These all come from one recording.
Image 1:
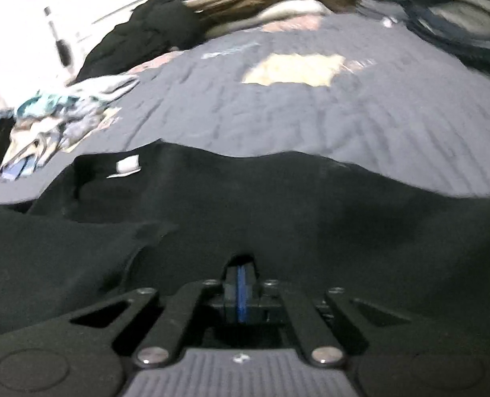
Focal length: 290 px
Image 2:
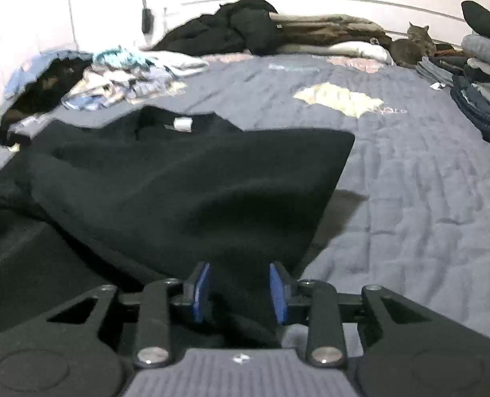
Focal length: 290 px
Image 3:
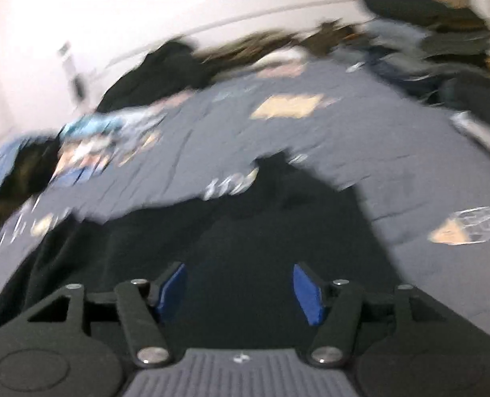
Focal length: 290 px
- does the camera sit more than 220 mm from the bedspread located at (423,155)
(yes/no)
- yes
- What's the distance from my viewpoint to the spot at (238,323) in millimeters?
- 261 mm.
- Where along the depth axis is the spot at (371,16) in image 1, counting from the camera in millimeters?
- The camera is 798 mm from the spot at (371,16) in image 1.
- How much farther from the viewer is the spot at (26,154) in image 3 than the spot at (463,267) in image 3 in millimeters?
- Just about 827 mm.
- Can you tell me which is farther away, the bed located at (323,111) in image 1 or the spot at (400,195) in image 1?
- The bed located at (323,111) in image 1 is the farther one.
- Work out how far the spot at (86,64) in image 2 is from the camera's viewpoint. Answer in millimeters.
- Its depth is about 845 mm.
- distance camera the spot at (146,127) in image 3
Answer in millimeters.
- It's about 1005 mm away.
